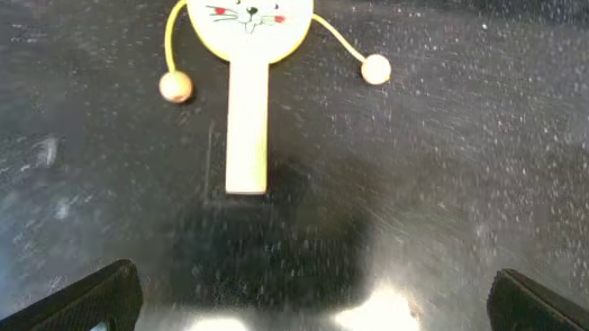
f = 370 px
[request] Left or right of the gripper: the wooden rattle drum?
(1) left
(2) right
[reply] (1) left
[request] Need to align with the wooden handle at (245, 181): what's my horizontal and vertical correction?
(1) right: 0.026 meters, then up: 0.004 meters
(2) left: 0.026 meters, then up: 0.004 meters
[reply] (2) left: 0.026 meters, then up: 0.004 meters
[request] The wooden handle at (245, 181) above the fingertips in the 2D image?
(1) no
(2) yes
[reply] (2) yes
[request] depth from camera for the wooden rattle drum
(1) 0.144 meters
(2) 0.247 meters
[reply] (1) 0.144 meters
